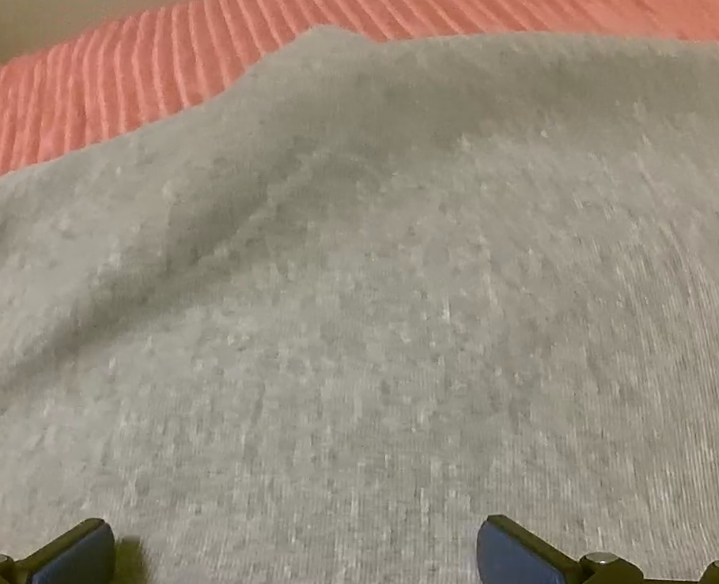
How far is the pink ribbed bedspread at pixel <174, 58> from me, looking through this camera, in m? Somewhere near 0.340 m.
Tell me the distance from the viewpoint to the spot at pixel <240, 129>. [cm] Roughly 24.2 cm from the viewpoint.
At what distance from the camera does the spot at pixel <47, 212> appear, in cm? Close to 24.6 cm.
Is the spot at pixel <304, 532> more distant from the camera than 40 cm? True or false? false
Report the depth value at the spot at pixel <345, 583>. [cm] I'd estimate 14.7 cm.
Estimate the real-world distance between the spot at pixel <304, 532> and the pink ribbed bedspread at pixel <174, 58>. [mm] About 301 mm.
